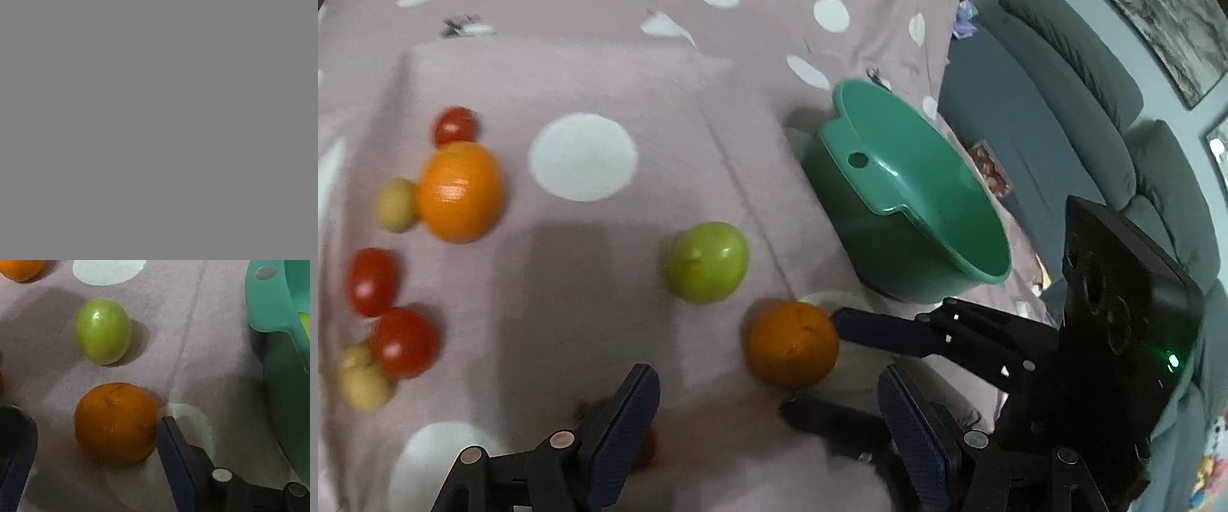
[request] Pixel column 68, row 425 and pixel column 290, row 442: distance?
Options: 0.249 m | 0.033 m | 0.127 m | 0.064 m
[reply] 0.127 m
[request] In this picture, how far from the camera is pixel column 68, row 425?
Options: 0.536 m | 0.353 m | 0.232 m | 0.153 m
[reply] 0.153 m
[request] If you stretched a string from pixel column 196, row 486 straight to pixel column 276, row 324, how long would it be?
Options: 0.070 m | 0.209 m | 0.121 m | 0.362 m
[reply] 0.070 m
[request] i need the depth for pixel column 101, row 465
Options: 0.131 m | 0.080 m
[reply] 0.131 m
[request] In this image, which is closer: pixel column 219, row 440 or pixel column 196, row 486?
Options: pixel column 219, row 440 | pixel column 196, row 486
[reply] pixel column 196, row 486
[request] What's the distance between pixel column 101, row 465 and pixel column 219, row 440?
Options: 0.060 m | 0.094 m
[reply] 0.060 m
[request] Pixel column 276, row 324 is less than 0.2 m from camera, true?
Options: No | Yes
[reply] Yes
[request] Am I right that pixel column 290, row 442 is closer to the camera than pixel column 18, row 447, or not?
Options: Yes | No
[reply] No
